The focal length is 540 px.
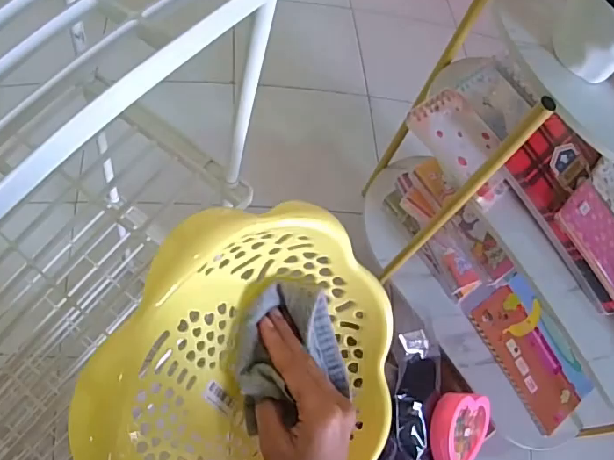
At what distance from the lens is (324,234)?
34.4 centimetres

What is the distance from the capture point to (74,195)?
421mm

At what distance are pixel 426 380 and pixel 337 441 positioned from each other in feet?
1.480

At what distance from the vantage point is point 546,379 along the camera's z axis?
0.875 m

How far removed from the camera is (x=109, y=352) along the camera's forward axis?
220 mm

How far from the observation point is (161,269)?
0.245 meters

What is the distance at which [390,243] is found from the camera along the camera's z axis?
0.891 m

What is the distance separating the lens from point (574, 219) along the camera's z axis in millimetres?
602

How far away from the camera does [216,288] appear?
344 millimetres

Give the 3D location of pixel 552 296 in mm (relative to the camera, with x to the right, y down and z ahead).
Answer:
(303, 68, 611)

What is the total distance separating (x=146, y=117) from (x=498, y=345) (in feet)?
2.309

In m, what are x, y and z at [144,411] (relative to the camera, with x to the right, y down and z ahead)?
(-0.096, 0.108, 0.300)

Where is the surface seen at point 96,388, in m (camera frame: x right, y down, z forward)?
(-0.090, 0.068, 0.214)

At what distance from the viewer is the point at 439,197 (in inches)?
33.09
